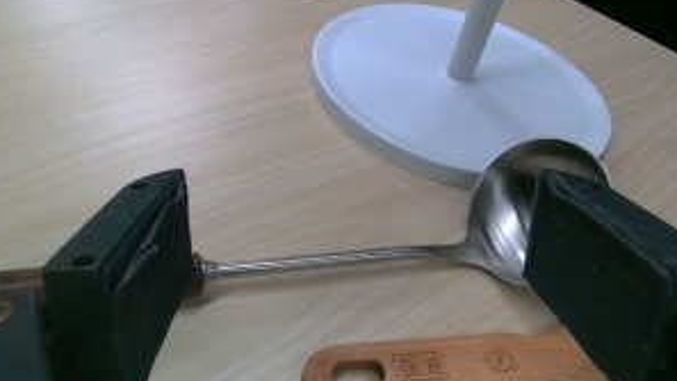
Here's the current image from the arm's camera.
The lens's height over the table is 18.4 cm.
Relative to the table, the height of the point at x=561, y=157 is 5.0 cm.
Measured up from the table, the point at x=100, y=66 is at 0.0 cm.
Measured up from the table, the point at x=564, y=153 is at 5.2 cm.
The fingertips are 10.4 cm off the table.
